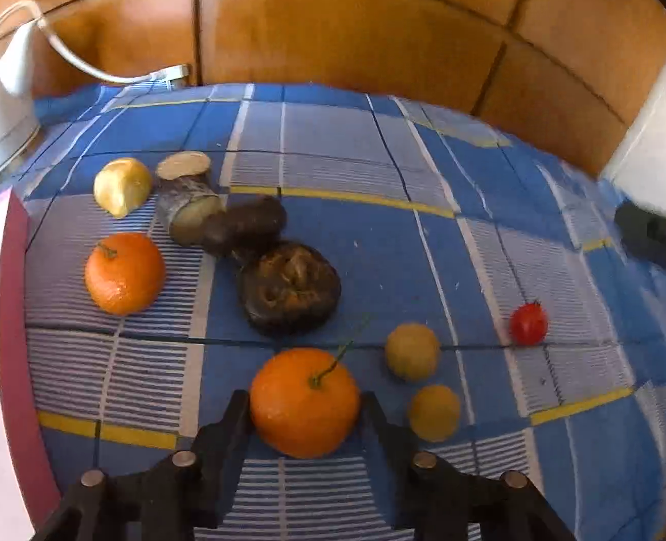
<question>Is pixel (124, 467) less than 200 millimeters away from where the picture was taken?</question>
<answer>Yes.</answer>
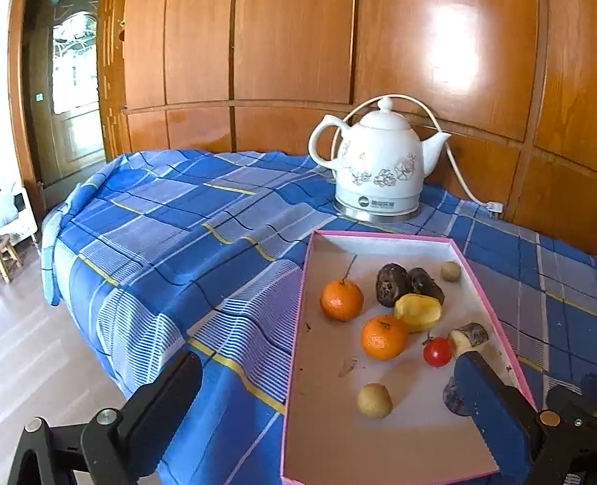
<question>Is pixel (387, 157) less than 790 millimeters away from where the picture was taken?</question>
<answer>Yes.</answer>
